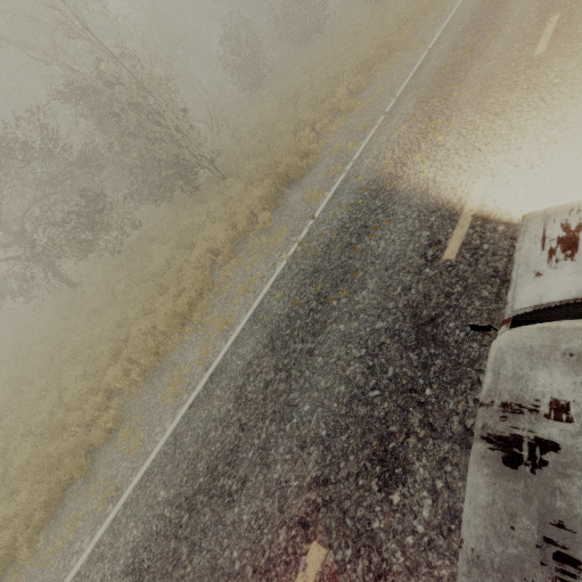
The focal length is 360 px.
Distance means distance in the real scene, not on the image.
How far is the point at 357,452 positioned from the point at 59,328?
1568 centimetres

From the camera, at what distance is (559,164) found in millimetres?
4529

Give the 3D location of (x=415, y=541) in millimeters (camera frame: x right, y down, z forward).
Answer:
(1007, 2016, 3066)

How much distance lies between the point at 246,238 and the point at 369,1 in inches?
819

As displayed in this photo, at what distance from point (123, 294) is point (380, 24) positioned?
1655 centimetres

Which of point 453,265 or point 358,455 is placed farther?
point 453,265

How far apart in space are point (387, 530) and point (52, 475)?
6985 millimetres

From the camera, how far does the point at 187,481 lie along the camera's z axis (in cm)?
519

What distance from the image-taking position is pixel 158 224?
1681 cm

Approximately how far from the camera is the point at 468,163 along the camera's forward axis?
18.6 feet

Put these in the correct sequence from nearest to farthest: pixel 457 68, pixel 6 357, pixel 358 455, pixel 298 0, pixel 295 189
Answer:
pixel 358 455, pixel 457 68, pixel 295 189, pixel 6 357, pixel 298 0

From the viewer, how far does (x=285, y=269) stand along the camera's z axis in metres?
7.33

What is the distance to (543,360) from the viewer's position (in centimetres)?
192

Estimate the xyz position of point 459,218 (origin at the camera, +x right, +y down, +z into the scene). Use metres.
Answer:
(2.37, -1.03, 5.02)

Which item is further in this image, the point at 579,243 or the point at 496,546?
the point at 579,243

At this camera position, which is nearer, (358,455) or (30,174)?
(358,455)

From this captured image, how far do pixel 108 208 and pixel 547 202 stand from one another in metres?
14.9

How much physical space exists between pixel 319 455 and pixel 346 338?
149cm

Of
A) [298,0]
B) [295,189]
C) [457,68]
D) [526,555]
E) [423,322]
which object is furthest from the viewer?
[298,0]

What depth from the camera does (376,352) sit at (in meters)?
4.48

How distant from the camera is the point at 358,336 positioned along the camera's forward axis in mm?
4833

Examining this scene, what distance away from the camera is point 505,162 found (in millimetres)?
5164

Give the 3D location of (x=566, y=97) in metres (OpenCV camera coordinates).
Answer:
(4.14, -2.92, 5.23)
